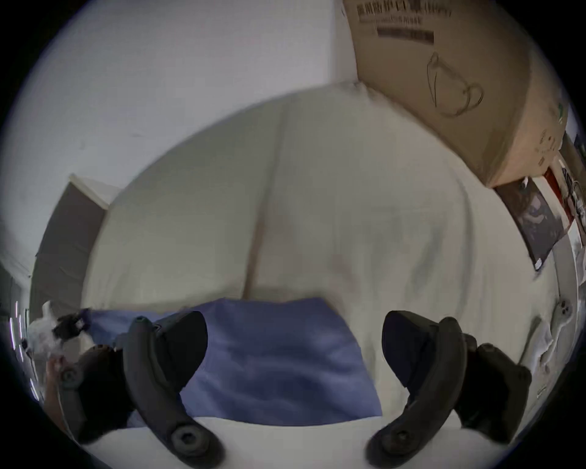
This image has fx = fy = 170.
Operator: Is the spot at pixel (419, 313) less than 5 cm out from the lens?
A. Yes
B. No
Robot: B
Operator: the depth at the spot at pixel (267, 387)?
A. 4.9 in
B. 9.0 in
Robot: A
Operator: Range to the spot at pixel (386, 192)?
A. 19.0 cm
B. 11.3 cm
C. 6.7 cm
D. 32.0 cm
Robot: A
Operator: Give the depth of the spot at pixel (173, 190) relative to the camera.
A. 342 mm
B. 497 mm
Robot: A
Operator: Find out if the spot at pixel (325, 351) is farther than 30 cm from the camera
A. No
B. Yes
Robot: A
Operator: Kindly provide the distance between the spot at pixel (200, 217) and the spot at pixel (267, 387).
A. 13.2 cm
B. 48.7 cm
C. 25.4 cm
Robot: C
